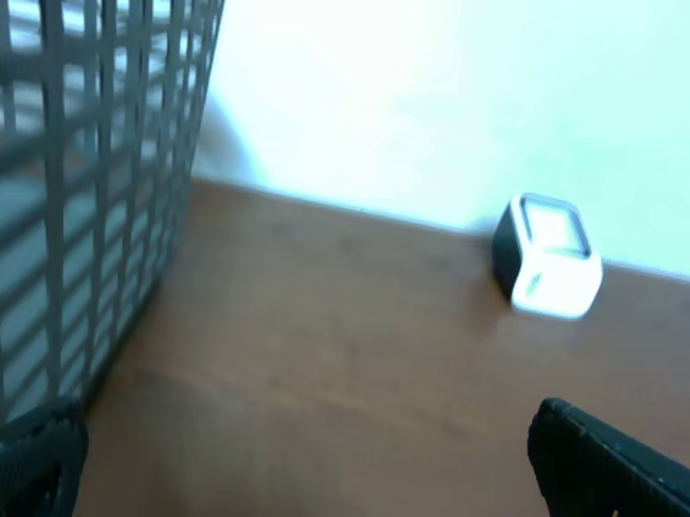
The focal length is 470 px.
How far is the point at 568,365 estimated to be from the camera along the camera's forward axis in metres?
0.449

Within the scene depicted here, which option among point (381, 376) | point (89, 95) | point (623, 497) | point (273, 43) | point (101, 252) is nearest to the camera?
point (623, 497)

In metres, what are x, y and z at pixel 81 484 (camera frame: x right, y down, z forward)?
(-0.145, 0.124, 0.242)

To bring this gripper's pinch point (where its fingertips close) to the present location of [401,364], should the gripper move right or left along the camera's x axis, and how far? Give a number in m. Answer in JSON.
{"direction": "right", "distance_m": 0.055}

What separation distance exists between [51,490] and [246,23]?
50.5 centimetres

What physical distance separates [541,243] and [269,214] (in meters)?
0.301

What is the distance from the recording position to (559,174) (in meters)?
0.599

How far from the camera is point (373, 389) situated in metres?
0.359

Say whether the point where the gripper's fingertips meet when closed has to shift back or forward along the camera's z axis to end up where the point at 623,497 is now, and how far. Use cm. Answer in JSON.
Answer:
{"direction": "back", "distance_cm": 2.1}

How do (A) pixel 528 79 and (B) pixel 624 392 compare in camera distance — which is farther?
(A) pixel 528 79

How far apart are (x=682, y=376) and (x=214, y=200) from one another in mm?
526

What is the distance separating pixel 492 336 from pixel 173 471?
31.4 cm

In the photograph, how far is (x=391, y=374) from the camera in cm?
38.0

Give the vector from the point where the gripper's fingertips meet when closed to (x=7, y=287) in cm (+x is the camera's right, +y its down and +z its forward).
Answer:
(-9.8, -2.5, 4.4)

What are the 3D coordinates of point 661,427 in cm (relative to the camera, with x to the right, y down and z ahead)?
(26.3, 14.1, 40.9)

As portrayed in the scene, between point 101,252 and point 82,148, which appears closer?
point 82,148

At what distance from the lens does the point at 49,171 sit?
0.471ft

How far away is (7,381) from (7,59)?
11.0 cm

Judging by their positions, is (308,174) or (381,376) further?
(308,174)

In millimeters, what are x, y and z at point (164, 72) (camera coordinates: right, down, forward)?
(-93, -96, 232)

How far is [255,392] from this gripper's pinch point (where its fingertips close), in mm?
248

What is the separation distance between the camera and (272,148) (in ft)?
1.849

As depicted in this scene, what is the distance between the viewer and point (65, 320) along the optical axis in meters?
0.189

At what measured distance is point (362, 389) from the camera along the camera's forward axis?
14.03 inches

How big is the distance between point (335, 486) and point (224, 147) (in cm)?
41.4

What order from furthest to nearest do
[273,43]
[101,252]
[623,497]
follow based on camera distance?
1. [273,43]
2. [101,252]
3. [623,497]

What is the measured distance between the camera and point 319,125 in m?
0.551
